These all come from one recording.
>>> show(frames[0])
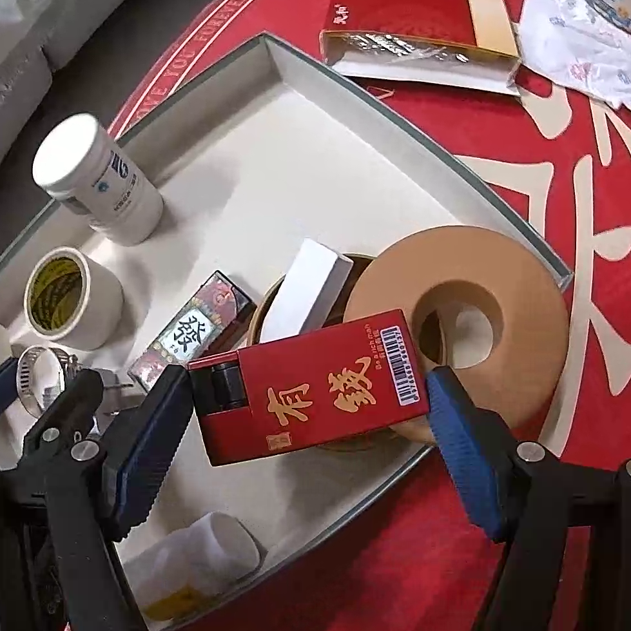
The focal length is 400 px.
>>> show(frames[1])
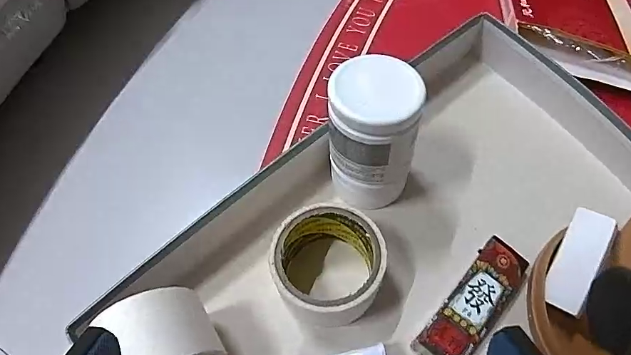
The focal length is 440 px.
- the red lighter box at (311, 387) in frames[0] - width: 3.2 centimetres
